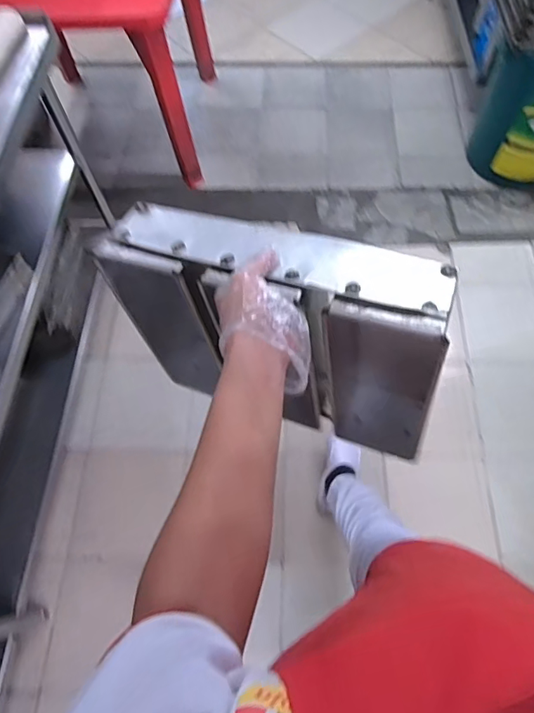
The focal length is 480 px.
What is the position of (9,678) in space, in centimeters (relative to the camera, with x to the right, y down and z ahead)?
(-61.4, 76.4, 124.6)

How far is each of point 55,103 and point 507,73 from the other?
1.471m

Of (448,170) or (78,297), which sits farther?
(448,170)

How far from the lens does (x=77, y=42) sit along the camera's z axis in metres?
2.222

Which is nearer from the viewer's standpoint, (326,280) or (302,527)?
(326,280)

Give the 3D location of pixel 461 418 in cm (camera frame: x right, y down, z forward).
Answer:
(60.4, 18.5, 149.3)

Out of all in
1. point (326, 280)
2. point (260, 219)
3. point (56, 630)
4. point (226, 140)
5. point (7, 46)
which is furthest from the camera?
point (226, 140)

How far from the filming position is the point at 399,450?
685mm

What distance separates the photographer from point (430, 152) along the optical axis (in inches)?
79.07

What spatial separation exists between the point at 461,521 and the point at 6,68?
1590mm

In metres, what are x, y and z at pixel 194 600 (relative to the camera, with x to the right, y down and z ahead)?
(-0.053, 0.180, 0.378)

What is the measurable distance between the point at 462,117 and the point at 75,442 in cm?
209.4

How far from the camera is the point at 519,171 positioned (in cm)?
179.2

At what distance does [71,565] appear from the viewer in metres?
1.400

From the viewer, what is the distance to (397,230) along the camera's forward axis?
1785 millimetres

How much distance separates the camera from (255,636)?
1298 mm

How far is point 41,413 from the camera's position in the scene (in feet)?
4.687

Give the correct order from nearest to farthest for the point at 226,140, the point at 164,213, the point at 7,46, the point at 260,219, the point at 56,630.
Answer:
the point at 164,213
the point at 7,46
the point at 56,630
the point at 260,219
the point at 226,140

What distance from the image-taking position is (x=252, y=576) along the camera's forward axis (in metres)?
0.403

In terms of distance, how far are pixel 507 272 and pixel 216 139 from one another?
132.3 cm

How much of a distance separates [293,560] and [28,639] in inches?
27.34

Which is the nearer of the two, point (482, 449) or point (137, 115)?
point (482, 449)

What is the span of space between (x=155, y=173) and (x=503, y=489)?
1.827 metres
